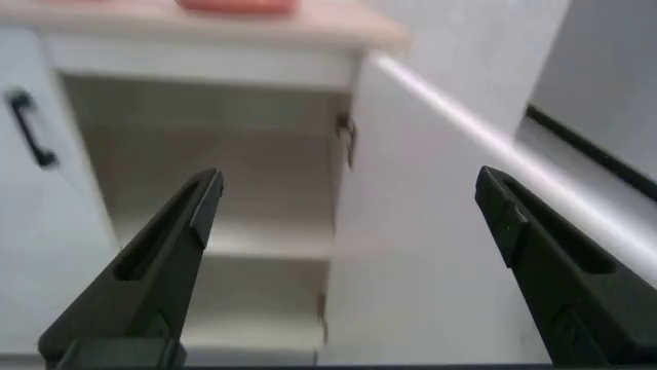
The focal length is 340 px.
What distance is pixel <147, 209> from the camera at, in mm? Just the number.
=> 651
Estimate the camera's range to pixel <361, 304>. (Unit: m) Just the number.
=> 0.429
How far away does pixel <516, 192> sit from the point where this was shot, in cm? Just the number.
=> 10.4
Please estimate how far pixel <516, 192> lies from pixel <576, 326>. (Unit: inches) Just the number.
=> 1.7
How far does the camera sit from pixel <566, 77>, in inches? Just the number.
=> 74.8
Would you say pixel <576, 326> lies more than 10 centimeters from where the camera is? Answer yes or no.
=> no
